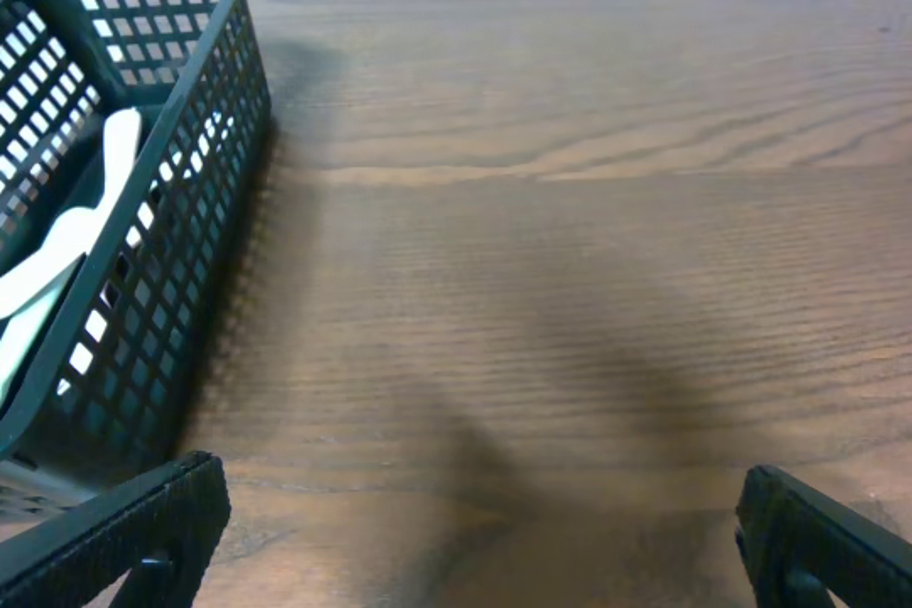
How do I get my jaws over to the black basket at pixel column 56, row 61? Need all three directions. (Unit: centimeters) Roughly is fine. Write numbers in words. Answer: twenty-four centimetres left, seven centimetres up and twenty-seven centimetres forward
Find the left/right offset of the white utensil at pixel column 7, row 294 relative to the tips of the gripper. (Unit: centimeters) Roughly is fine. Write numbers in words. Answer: twenty-two centimetres left
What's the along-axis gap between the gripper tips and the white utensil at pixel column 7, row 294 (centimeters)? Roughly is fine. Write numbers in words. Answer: sixteen centimetres
